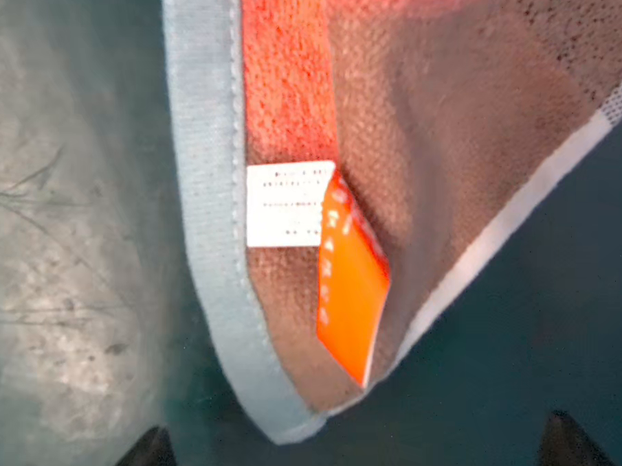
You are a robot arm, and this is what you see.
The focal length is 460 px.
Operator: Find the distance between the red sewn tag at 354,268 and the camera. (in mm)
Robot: 94 mm
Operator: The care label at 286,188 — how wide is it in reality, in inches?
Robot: 0.6 in
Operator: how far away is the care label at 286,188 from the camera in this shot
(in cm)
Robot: 10.0 cm
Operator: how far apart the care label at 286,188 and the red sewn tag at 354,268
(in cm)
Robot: 2.2 cm
